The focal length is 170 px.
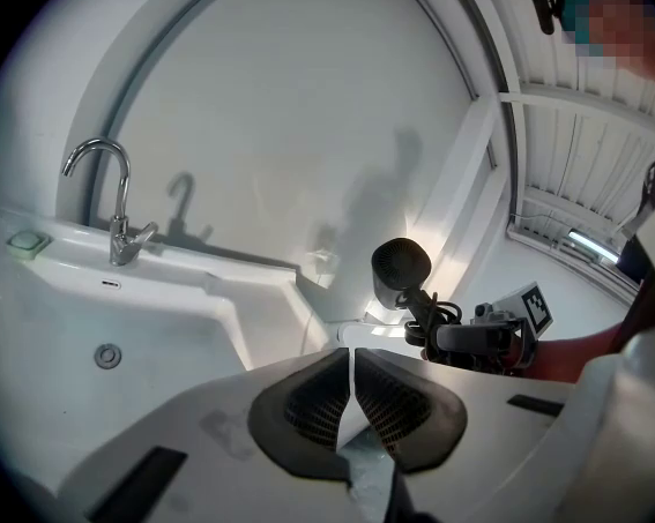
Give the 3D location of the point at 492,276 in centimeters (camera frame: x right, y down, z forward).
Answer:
(309.6, 28.0, 245.7)

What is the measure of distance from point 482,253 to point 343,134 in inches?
100.79

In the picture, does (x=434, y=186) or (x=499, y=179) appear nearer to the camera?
(x=434, y=186)

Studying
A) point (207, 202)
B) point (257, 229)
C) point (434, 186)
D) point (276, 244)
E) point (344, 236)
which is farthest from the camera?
point (434, 186)

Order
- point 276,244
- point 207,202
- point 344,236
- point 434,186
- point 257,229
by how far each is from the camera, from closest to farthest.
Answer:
point 207,202 → point 257,229 → point 276,244 → point 344,236 → point 434,186

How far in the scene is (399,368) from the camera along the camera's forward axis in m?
0.069

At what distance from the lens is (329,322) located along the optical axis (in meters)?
1.089

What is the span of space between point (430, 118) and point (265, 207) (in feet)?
3.466

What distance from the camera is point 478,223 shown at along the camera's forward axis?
58.57 inches

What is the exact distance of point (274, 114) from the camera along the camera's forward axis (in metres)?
0.466

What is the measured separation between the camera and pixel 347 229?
32.63 inches

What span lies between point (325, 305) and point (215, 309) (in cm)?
67.1

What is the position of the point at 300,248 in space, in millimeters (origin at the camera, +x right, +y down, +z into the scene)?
(-114, -55, 747)

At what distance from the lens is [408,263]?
7.86 inches

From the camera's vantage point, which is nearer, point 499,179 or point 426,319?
point 426,319

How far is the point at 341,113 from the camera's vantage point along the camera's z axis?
557mm

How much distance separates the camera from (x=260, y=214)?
600 mm

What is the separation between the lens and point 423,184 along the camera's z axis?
96.9 cm

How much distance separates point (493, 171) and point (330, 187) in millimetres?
2110

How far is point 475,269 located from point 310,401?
2.706 metres

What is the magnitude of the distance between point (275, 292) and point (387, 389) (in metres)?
0.506

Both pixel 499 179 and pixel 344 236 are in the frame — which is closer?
pixel 344 236

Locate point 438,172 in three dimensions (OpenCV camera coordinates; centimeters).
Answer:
(75.8, -63.0, 99.6)
